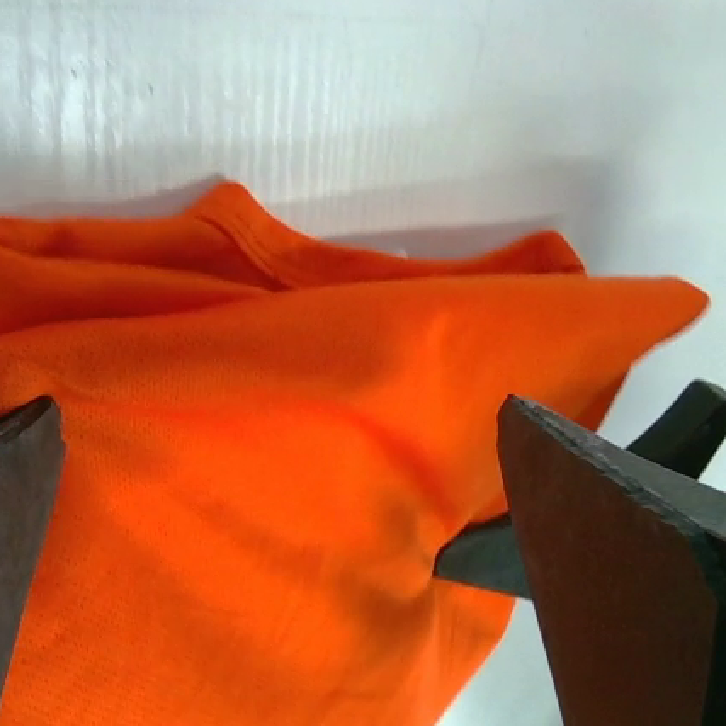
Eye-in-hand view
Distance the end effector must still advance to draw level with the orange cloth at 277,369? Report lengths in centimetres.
Around 2.1 centimetres forward.
